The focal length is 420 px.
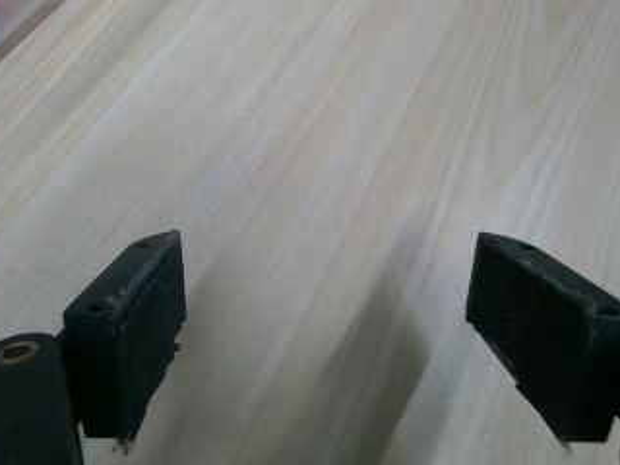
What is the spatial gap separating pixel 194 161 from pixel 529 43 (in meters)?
0.135

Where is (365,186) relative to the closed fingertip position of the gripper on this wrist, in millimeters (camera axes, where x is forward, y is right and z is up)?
(18, 13, 22)

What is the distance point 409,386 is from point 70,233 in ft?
0.333

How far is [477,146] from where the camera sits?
14.4 centimetres

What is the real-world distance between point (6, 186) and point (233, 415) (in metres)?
0.089

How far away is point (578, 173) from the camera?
14.7 centimetres

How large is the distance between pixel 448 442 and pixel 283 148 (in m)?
0.095

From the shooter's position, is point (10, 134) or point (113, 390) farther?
point (10, 134)

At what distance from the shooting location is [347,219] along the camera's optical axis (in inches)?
5.02

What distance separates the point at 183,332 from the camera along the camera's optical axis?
0.109m

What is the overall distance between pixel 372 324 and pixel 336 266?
0.019 metres

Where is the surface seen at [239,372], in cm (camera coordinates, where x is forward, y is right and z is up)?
(10.8, -1.8, -3.6)

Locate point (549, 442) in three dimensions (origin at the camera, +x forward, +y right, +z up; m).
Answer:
(0.115, 0.064, -0.056)

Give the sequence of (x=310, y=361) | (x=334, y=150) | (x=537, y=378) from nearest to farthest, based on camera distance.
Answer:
(x=537, y=378) < (x=310, y=361) < (x=334, y=150)

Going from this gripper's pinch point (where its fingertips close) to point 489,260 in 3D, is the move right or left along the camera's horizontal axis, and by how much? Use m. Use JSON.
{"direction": "right", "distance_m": 0.033}

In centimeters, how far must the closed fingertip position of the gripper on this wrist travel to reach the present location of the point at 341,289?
1.2

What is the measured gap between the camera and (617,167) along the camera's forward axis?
150mm

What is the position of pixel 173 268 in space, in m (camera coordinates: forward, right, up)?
(0.084, -0.028, -0.007)

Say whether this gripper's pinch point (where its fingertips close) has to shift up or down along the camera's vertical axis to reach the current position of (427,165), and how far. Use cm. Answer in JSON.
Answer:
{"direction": "up", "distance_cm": 2.9}

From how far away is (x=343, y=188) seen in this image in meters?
0.131

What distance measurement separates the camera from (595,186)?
146mm

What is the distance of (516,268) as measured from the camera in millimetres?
82

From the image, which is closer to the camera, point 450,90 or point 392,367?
point 392,367

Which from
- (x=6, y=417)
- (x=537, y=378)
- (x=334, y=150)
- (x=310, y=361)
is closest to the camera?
(x=6, y=417)

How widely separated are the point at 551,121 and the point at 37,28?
178mm

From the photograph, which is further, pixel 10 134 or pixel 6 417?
pixel 10 134

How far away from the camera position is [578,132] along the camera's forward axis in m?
0.153
